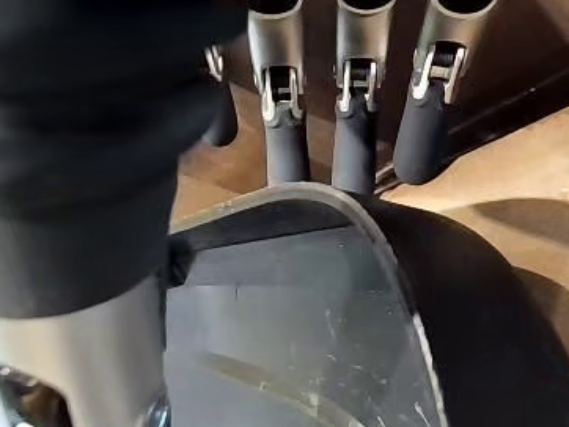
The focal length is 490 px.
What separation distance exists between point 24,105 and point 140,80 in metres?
0.011

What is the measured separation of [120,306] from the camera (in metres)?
0.070

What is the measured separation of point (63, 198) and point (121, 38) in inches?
0.72

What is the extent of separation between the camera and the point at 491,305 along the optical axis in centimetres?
7.4

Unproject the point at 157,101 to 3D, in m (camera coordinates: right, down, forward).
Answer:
(-0.014, -0.013, 0.057)

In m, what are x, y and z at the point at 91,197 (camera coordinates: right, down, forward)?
(-0.021, -0.002, 0.058)

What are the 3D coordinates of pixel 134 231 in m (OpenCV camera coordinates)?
(-0.018, 0.002, 0.065)

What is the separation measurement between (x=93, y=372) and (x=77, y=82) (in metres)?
0.043

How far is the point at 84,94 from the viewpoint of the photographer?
2.03 inches

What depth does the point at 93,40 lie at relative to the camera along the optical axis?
49 millimetres

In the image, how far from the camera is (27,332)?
0.068m

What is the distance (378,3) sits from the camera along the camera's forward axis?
0.123m

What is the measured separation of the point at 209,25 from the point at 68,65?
0.017m

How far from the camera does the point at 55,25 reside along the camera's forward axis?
0.046 metres

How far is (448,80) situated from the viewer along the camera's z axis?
125mm

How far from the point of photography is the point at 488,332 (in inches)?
2.77
